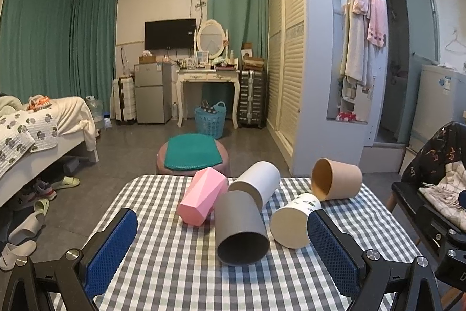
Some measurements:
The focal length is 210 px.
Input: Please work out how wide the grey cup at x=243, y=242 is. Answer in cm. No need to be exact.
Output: About 6 centimeters, judging by the image.
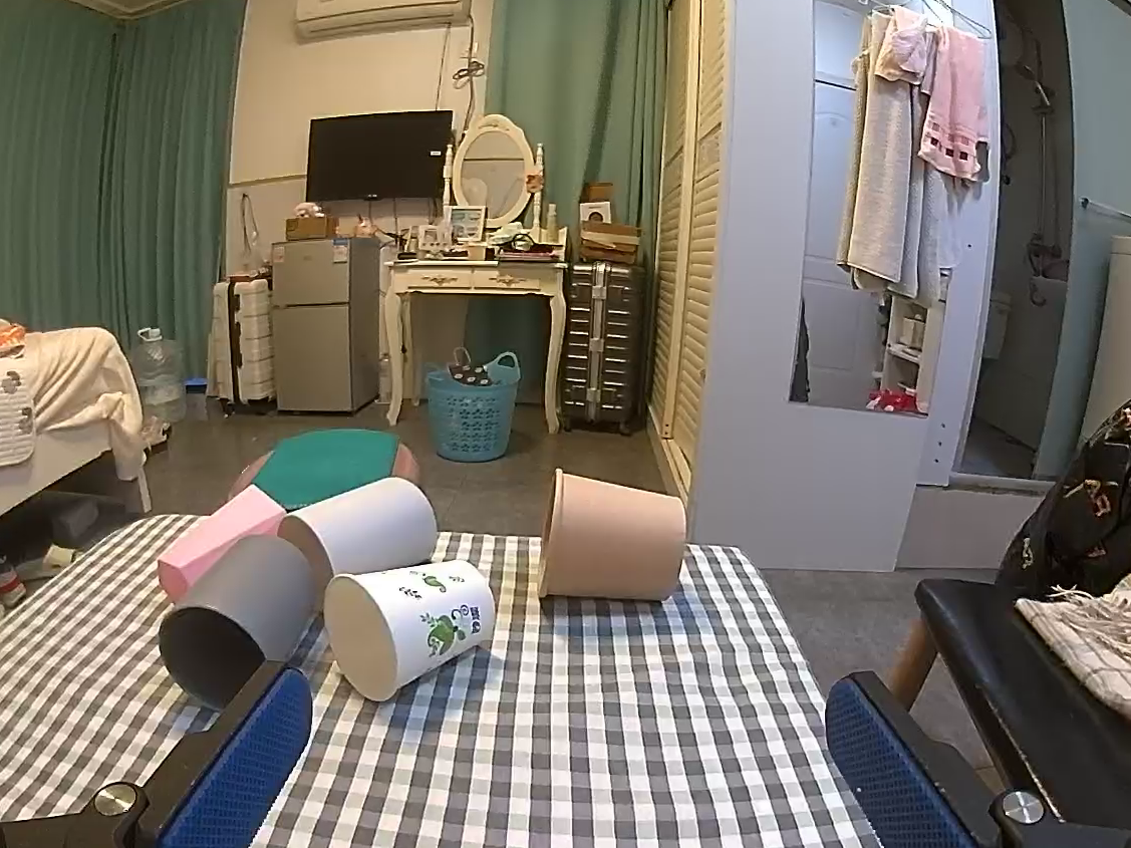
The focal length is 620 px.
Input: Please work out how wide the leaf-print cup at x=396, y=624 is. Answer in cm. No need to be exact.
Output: About 6 centimeters, judging by the image.
